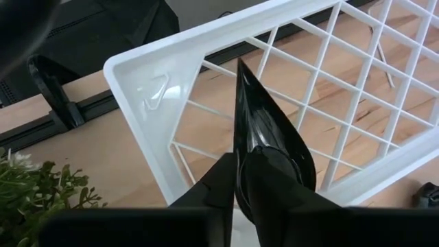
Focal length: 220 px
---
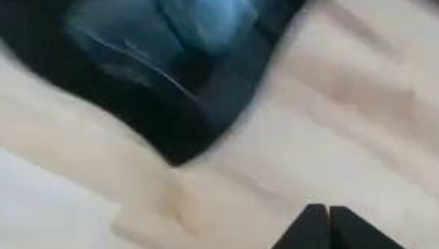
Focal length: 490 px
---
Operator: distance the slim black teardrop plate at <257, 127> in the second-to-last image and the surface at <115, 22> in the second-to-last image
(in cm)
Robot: Around 59.6 cm, point to point.
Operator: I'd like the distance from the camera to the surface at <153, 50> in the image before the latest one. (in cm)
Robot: About 11.4 cm from the camera.
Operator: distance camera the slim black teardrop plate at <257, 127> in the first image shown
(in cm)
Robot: I'd say 11.2 cm.
